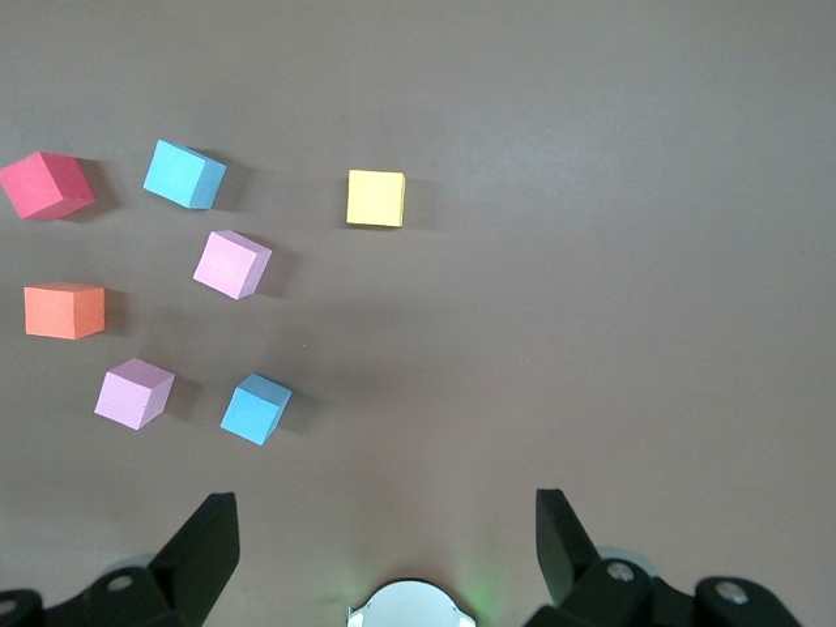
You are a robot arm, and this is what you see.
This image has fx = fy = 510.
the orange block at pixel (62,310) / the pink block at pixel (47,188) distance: 15 centimetres
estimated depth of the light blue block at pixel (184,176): 58 centimetres
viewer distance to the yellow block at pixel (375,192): 58 centimetres
